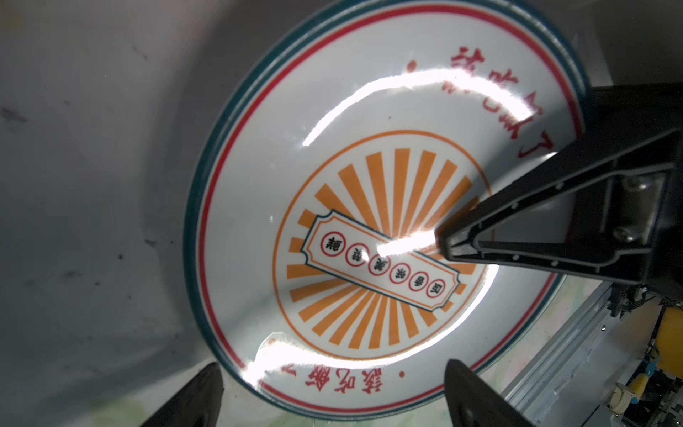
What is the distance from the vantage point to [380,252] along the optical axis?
0.12 m

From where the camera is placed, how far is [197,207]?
7.5 centimetres

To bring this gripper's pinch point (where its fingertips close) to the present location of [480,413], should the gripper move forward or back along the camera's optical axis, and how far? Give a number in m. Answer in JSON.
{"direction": "back", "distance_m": 0.024}

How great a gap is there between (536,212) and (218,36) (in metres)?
0.15

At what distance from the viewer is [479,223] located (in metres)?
0.12

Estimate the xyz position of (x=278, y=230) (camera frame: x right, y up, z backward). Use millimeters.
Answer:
(-21, -1, -92)

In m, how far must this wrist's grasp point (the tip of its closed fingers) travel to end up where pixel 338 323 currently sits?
0.02

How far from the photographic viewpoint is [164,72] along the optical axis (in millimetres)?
73

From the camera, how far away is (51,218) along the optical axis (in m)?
0.07

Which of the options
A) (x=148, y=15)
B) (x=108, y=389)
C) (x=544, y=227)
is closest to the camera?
(x=148, y=15)

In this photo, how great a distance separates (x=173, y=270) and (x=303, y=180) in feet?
0.19

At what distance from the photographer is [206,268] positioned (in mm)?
81

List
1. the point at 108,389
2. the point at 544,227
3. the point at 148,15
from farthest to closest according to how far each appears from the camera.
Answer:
the point at 544,227 > the point at 108,389 > the point at 148,15

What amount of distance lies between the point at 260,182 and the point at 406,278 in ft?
0.28

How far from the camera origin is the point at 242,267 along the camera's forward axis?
3.47 inches

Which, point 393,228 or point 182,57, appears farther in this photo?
point 393,228

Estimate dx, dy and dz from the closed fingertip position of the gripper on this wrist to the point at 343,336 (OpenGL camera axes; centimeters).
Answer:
(0.5, 0.0, -2.5)

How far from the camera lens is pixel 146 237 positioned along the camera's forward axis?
82mm

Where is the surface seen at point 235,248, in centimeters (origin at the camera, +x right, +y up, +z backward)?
(-3.5, -0.7, -8.5)

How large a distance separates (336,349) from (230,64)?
0.12 metres

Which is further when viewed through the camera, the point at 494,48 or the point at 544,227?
the point at 544,227

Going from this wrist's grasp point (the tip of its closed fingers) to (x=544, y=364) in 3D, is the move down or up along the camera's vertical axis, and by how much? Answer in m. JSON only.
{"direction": "down", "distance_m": 0.117}

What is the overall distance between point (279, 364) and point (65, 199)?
93 millimetres

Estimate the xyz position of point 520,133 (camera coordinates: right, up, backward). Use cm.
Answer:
(8.5, 4.0, -10.9)

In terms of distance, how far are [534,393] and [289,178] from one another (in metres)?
0.44

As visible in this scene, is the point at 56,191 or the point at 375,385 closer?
the point at 56,191

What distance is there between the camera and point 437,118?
0.322 ft
